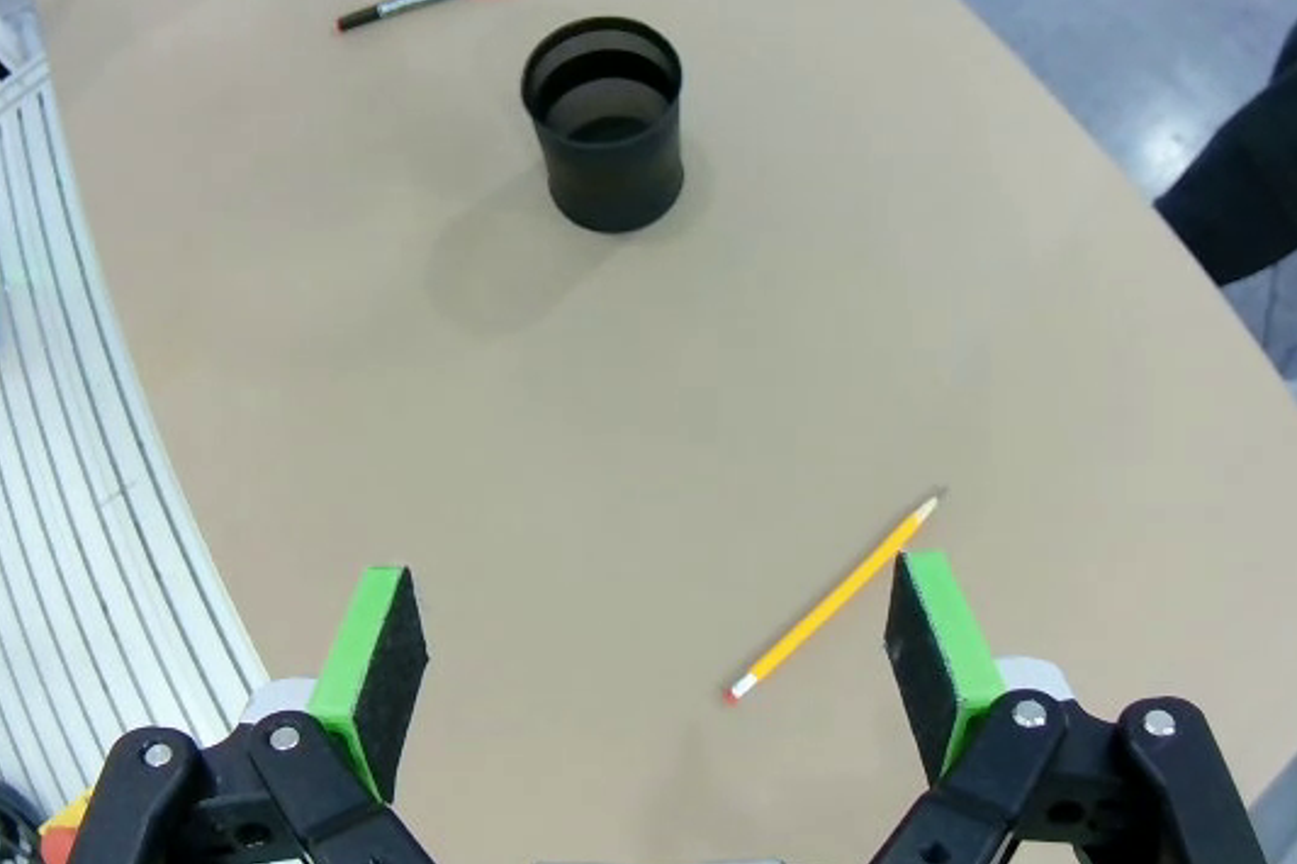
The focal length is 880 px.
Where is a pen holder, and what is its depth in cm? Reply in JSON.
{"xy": [604, 76], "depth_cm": 49.2}
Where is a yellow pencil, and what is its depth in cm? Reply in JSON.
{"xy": [782, 648], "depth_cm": 42.6}
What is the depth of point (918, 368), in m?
0.479
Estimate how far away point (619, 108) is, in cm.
51.3
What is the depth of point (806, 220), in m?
0.514
